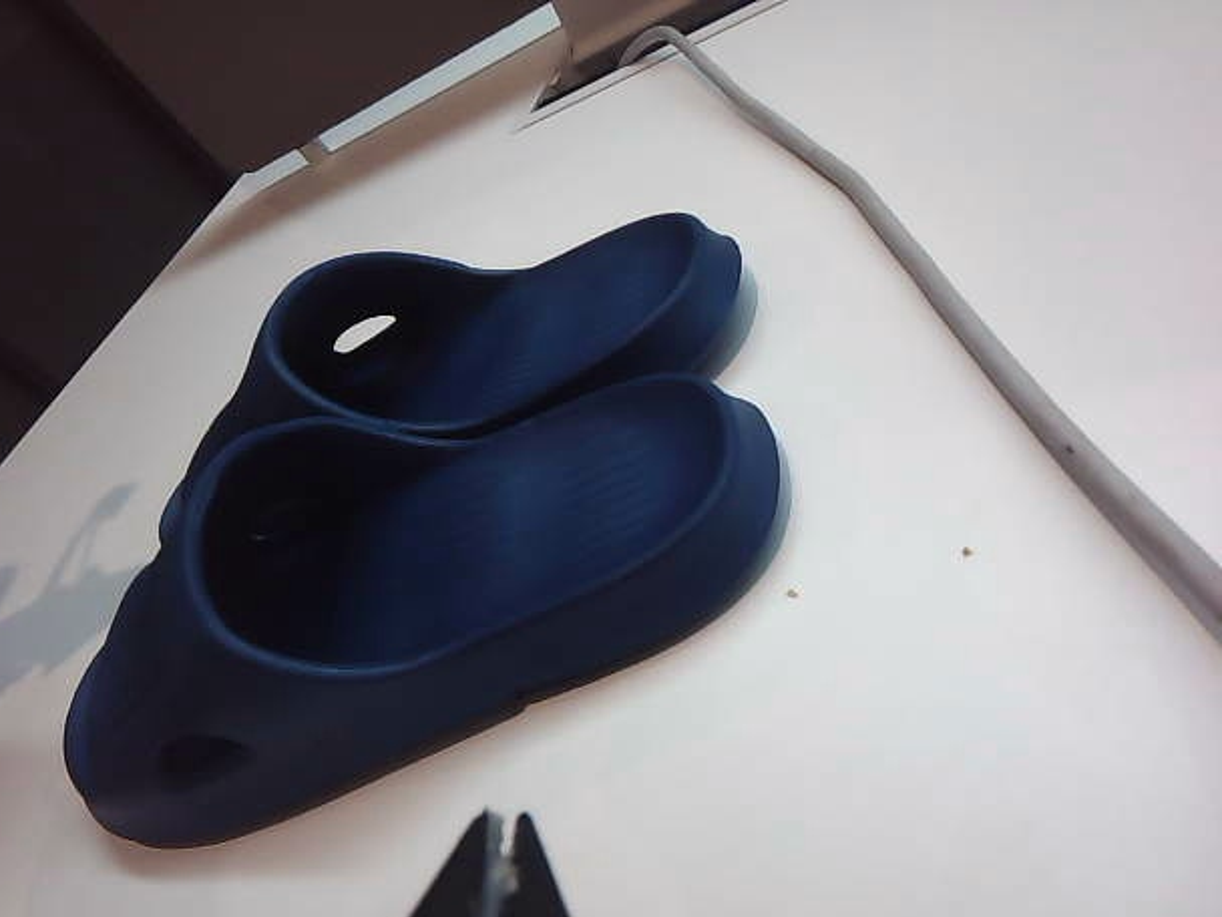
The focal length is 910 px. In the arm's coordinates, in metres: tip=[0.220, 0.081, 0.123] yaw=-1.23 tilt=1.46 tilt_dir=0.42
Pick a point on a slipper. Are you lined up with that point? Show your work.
Slipper: at (362, 594)
Going straight down, the gripper lands: below the picture
Error right in the picture ~ -0.123 m
Error up in the picture ~ 0.152 m
Picture right, in the arm's axes = (cos(yaw), sin(yaw)) = (cos(-1.23), sin(-1.23)) = (0.334, -0.942)
Picture up, in the arm's axes = (-sin(yaw), cos(yaw)) = (0.942, 0.334)
Move = error right * picture right + error up * picture up = -0.123 * (0.334, -0.942) + 0.152 * (0.942, 0.334) = (0.102, 0.167) m
Target = tip + move = (0.220, 0.081) + (0.102, 0.167) = (0.322, 0.248) m
Distance to move = sqrt(0.102**2 + 0.167**2) = 0.196 m
Lined up (within 0.02 m)? 0.196 >= 0.02, so no
